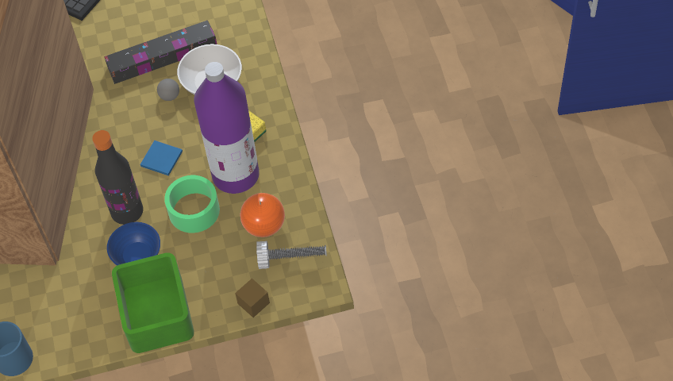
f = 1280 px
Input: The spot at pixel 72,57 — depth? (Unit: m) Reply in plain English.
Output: About 2.33 m.
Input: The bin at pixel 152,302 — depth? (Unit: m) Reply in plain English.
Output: About 2.22 m.
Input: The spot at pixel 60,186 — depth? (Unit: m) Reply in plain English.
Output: About 2.28 m.
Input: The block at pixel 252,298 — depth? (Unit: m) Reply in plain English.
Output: About 2.18 m.
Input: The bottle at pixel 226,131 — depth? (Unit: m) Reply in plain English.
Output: About 2.18 m.
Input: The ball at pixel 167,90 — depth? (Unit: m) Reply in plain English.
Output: About 2.43 m.
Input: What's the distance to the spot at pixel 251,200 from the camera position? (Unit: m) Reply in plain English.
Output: 2.25 m.
